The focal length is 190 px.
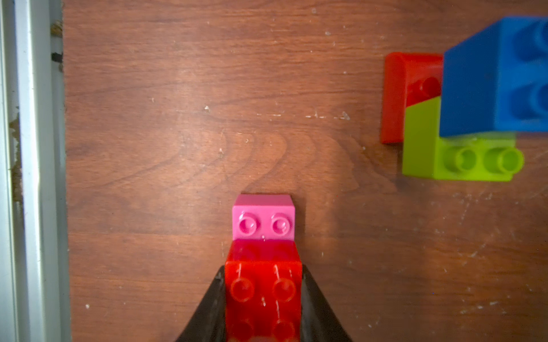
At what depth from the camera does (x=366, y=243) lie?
118mm

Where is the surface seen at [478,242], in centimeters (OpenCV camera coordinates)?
(13.1, 4.3, 11.7)

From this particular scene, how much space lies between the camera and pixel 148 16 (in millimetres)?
110

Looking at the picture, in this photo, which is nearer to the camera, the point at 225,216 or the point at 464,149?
the point at 464,149

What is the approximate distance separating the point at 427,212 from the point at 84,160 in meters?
0.210

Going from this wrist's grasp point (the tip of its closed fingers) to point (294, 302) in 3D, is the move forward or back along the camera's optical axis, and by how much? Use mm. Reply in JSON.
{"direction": "back", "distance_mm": 17}

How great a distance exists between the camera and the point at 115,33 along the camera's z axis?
111 millimetres

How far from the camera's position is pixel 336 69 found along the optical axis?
4.33 inches

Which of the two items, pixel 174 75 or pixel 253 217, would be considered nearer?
pixel 253 217

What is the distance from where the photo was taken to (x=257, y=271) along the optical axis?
78 millimetres

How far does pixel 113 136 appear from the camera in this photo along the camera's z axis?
11.6cm

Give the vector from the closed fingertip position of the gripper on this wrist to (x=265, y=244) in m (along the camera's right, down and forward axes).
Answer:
(0.000, -0.017, -0.006)

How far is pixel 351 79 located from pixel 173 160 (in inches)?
4.45

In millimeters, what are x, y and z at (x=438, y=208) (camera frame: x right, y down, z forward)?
(105, 23, 116)

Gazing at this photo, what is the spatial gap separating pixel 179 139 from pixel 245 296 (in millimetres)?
86

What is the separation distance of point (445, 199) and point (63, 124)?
0.235 metres

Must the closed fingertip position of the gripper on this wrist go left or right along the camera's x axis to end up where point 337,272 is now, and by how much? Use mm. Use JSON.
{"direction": "right", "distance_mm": 45}

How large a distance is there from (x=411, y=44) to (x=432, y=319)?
0.515 feet

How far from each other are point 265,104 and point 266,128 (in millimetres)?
13

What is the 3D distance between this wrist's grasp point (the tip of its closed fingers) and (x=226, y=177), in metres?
0.055

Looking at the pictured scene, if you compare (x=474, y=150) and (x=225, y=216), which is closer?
(x=474, y=150)

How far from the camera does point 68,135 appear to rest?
116 millimetres

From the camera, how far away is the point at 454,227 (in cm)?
11.6

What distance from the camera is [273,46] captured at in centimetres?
11.0

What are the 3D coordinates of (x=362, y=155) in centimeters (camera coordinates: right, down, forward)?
(5.8, -0.7, 11.3)
